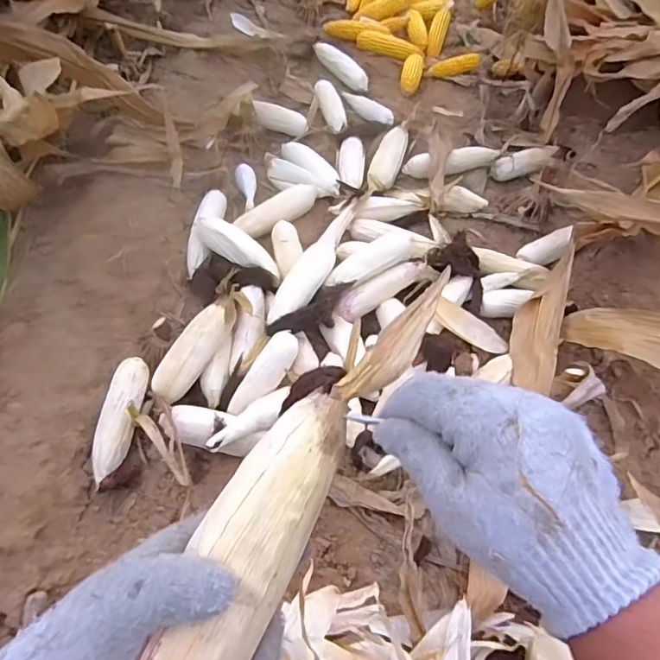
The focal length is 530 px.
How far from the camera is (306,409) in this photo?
308mm

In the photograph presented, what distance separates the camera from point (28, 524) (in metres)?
0.740

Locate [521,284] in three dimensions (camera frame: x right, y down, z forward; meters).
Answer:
(0.371, -0.088, 1.023)

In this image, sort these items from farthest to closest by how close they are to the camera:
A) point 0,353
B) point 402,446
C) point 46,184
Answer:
point 46,184, point 0,353, point 402,446

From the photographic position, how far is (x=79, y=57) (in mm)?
1155

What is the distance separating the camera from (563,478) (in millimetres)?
253

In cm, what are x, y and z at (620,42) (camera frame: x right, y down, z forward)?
(61.7, -61.0, 112.1)

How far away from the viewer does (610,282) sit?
1087mm

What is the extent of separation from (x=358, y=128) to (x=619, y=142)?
0.641 metres

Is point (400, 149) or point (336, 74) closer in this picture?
point (400, 149)

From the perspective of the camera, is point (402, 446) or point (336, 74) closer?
point (402, 446)

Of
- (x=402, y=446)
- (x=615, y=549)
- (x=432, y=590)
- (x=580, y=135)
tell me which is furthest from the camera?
(x=580, y=135)

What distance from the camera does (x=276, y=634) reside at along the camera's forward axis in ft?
0.937

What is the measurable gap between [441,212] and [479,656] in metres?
0.824

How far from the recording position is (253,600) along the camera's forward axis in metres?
0.264

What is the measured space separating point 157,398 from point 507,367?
0.581 meters

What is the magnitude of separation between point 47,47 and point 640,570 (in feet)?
4.450

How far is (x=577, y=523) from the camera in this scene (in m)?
0.245

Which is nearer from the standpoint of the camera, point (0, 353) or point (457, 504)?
point (457, 504)

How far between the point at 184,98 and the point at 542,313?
37.47 inches

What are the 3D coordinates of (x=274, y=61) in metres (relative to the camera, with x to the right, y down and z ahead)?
(-0.146, -0.701, 1.379)

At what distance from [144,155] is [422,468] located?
1028mm

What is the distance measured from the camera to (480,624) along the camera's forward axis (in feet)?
2.284
